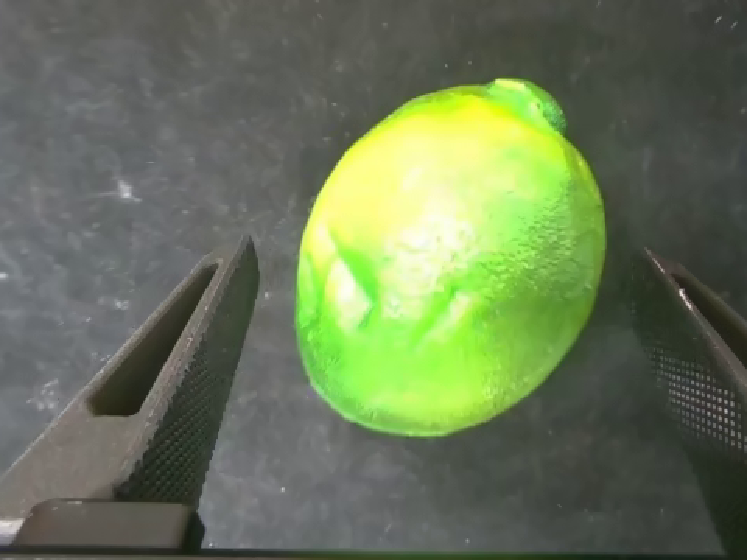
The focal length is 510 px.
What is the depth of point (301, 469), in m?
0.17
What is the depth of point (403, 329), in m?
0.09
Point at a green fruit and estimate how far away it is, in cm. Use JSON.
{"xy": [453, 249], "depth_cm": 8.3}
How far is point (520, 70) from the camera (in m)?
0.13
